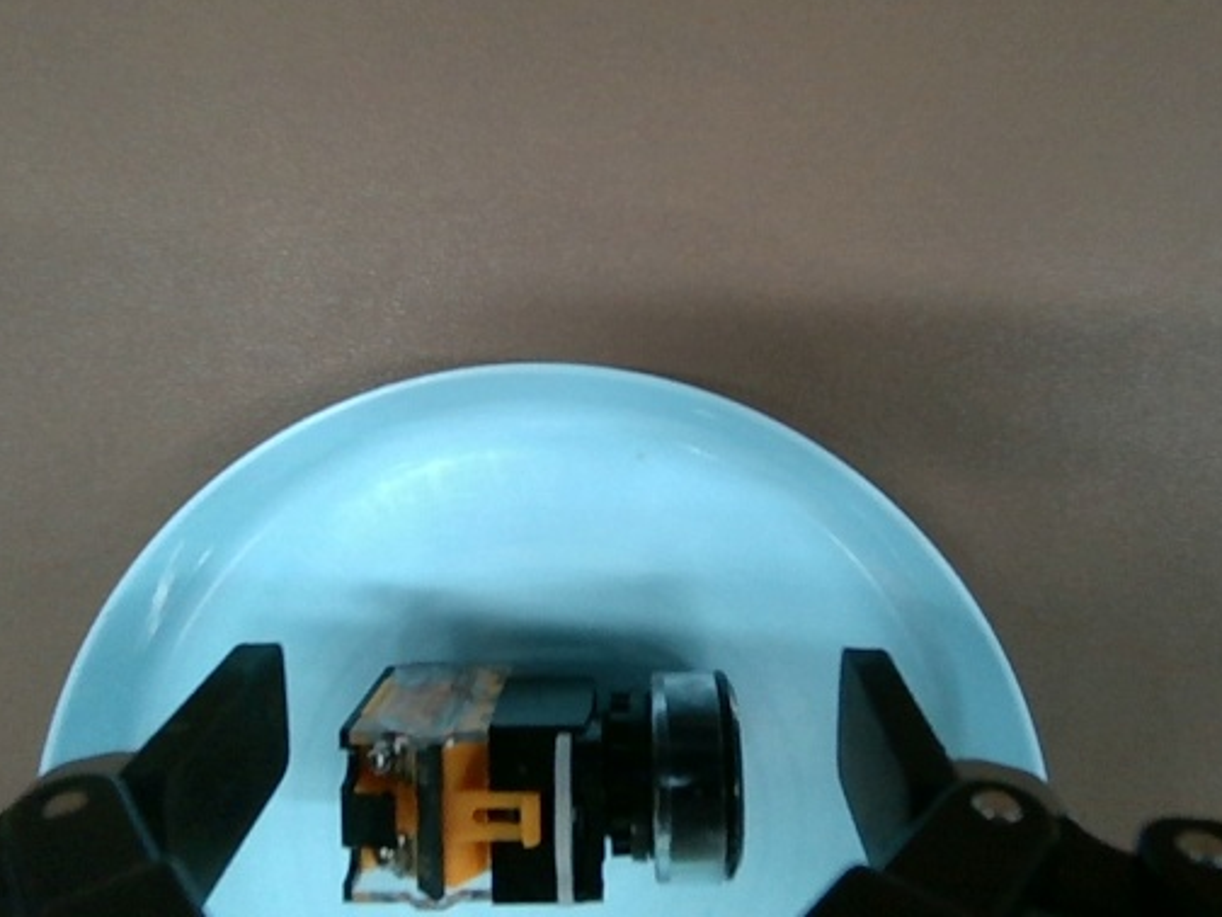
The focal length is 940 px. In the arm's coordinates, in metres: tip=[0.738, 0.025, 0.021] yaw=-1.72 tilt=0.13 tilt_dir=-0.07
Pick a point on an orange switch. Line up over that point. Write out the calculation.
Orange switch: at (541, 784)
Spot straight below the gripper: (562, 700)
Offset right in the picture: about -0.003 m
Offset up in the picture: about -0.011 m
Picture right, in the arm's axes = (cos(yaw), sin(yaw)) = (cos(-1.72), sin(-1.72)) = (-0.149, -0.989)
Picture up, in the arm's axes = (-sin(yaw), cos(yaw)) = (0.989, -0.149)
Move = offset right * picture right + offset up * picture up = -0.003 * (-0.149, -0.989) + (-0.011) * (0.989, -0.149) = (-0.010, 0.005) m
New position = tip + move = (0.738, 0.025) + (-0.010, 0.005) = (0.728, 0.030) m
Length of the move = sqrt((-0.010)^2 + 0.005^2) = 0.011 m
Lined up before the move (within 0.02 m)? 0.011 < 0.02, so yes
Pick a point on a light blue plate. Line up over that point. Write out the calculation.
Light blue plate: at (541, 481)
Spot straight below the gripper: (562, 700)
Offset right in the picture: about -0.005 m
Offset up in the picture: about 0.037 m
Picture right, in the arm's axes = (cos(yaw), sin(yaw)) = (cos(-1.72), sin(-1.72)) = (-0.149, -0.989)
Picture up, in the arm's axes = (-sin(yaw), cos(yaw)) = (0.989, -0.149)
Move = offset right * picture right + offset up * picture up = -0.005 * (-0.149, -0.989) + 0.037 * (0.989, -0.149) = (0.037, -0.001) m
New position = tip + move = (0.738, 0.025) + (0.037, -0.001) = (0.775, 0.024) m
Length of the move = sqrt(0.037^2 + (-0.001)^2) = 0.037 m
Lined up before the move (within 0.02 m)? 0.037 >= 0.02, so no
